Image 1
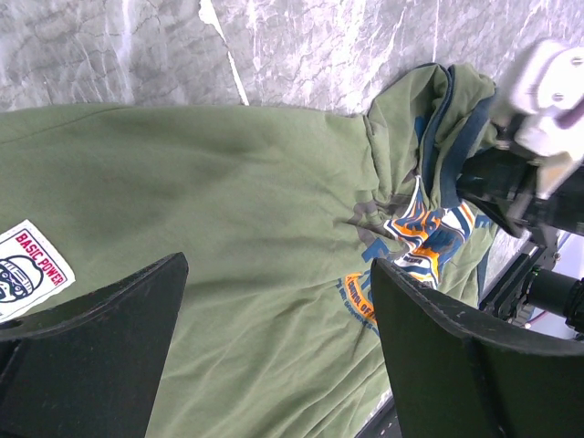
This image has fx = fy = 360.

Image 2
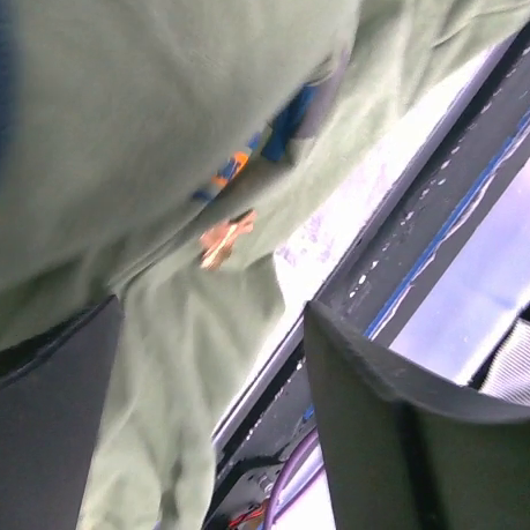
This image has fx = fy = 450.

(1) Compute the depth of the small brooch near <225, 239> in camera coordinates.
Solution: approximately 7.0 inches
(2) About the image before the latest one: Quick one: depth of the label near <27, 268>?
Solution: approximately 6.4 inches
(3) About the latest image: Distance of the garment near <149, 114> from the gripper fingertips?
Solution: approximately 3.2 inches
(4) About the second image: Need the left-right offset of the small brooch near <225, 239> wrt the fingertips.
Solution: right 0.2 inches
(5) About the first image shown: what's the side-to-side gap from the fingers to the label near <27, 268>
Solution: left 4.5 inches
